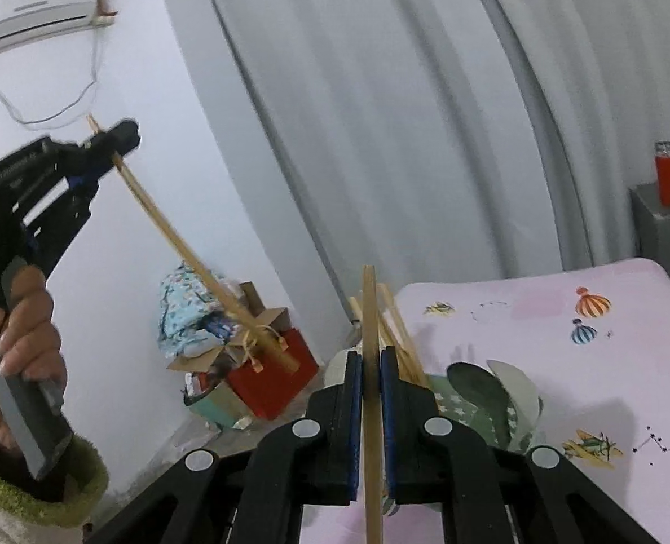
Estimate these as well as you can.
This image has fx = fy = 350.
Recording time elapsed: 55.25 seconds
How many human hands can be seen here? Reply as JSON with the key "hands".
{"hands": 1}
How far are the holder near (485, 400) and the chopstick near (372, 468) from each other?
15.8 centimeters
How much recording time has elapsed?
55.25 seconds
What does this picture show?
Two black grippers, one of them held by a visible hand, each hold a wooden stick near a pink patterned table in a room with grey curtains.
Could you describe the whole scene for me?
A black gripper holds a wooden stick upright over a pale pink table decorated with hot air balloons and other small drawings, where more sticks stand in a green patterned container. On the left, a hand in a fuzzy green cuff holds another black gripper that has a stick of its own. Behind them are grey curtains, a white wall and a cluttered pile of boxes and bags.
